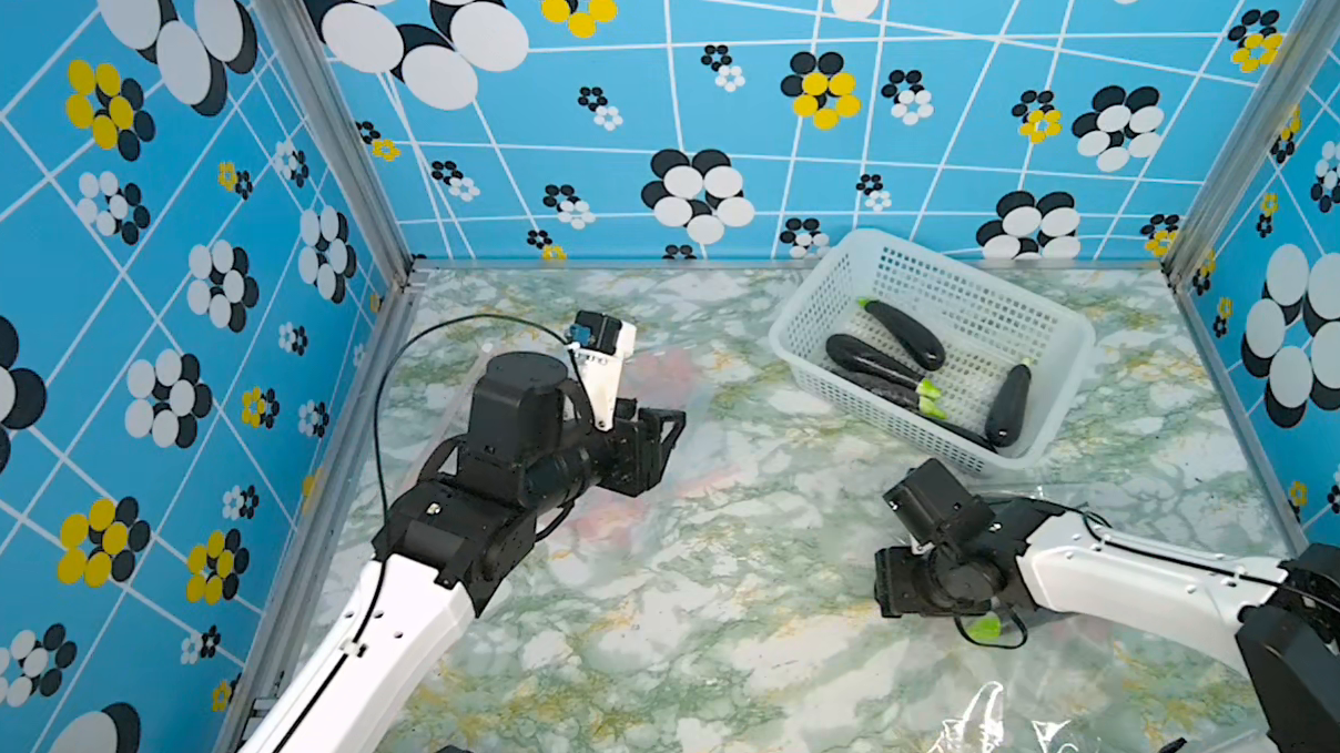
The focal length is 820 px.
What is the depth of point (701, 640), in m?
0.881
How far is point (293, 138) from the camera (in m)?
0.997
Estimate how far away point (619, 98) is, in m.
1.067
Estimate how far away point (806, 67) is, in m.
1.030
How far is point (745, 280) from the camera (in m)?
1.222
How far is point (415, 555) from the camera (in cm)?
50.7
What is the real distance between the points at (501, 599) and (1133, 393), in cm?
83.2
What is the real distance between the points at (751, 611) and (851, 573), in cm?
12.1
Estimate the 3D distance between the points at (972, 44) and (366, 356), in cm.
93.3
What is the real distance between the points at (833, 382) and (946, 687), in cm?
34.5
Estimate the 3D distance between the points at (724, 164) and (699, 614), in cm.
60.1
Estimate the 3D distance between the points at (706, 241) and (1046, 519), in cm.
72.9
